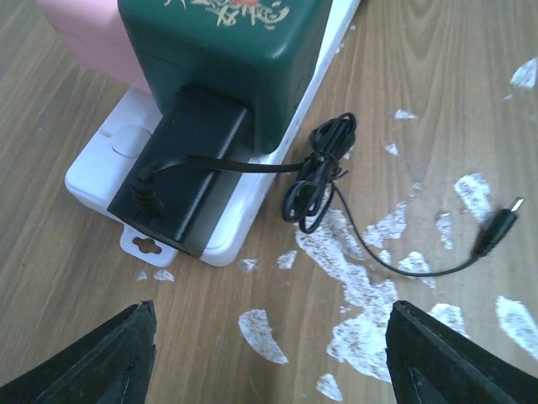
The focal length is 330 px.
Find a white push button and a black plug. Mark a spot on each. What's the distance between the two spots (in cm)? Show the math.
White push button: pixel (131, 138), depth ≈ 14.7 cm
Black plug: pixel (493, 233), depth ≈ 16.2 cm
Gap in the image plane ≈ 17.8 cm
Depth gap = 16.2 - 14.7 = 1.5 cm
Straight-line distance = √(gap in the image plane² + depth gap²) = √(17.8² + 1.5²) = 17.9 cm
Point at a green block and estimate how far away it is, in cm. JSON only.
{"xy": [250, 50], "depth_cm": 9.0}
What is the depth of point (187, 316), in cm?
14.7
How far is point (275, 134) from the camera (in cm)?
12.6
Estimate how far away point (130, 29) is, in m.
0.10
